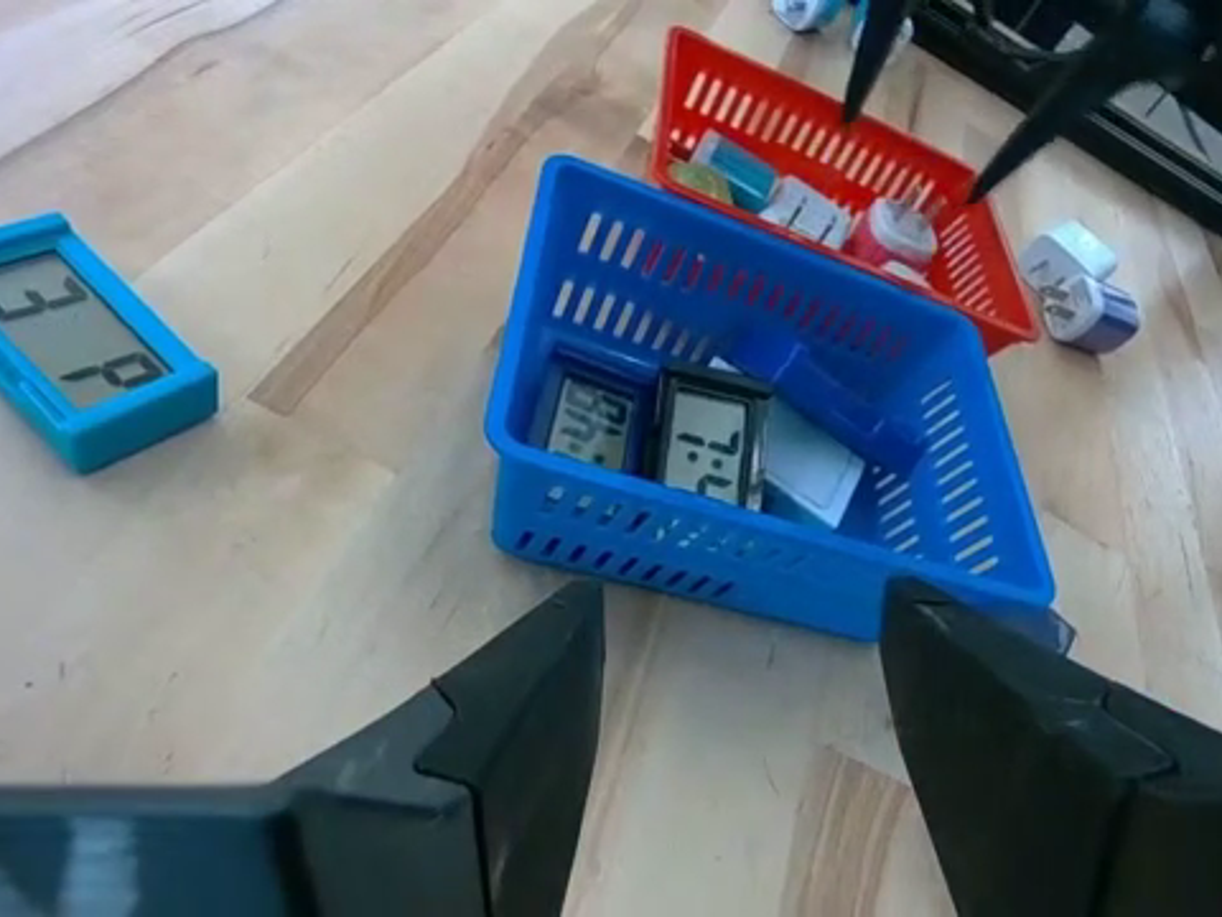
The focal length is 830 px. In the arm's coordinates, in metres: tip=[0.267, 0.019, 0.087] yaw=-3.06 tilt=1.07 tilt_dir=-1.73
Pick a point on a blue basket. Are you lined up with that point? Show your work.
Blue basket: pixel (647, 276)
Spot straight below the gripper: (533, 817)
Gap right in the picture ≈ 0.011 m
Gap up in the picture ≈ 0.159 m
Picture right, in the arm's axes = (cos(yaw), sin(yaw)) = (cos(-3.06), sin(-3.06)) = (-0.997, -0.082)
Picture up, in the arm's axes = (-sin(yaw), cos(yaw)) = (0.082, -0.997)
Move = gap right × picture right + gap up × picture up = 0.011 × (-0.997, -0.082) + 0.159 × (0.082, -0.997) = (0.002, -0.159) m
Goal = tip + move = (0.267, 0.019) + (0.002, -0.159) = (0.269, -0.140) m
Distance to move = √(0.002² + (-0.159)²) = 0.159 m
Lined up (within 0.02 m)? 0.159 ≥ 0.02, so no
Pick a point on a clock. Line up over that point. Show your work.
Clock: pixel (19, 294)
Spot straight below the gripper: (533, 817)
Gap right in the picture ≈ -0.140 m
Gap up in the picture ≈ 0.098 m
Picture right, in the arm's axes = (cos(yaw), sin(yaw)) = (cos(-3.06), sin(-3.06)) = (-0.997, -0.082)
Picture up, in the arm's axes = (-sin(yaw), cos(yaw)) = (0.082, -0.997)
Move = gap right × picture right + gap up × picture up = -0.140 × (-0.997, -0.082) + 0.098 × (0.082, -0.997) = (0.148, -0.086) m
Goal = tip + move = (0.267, 0.019) + (0.148, -0.086) = (0.415, -0.067) m
Distance to move = √(0.148² + (-0.086)²) = 0.171 m
Lined up before moving (within 0.02 m)? 0.171 ≥ 0.02, so no
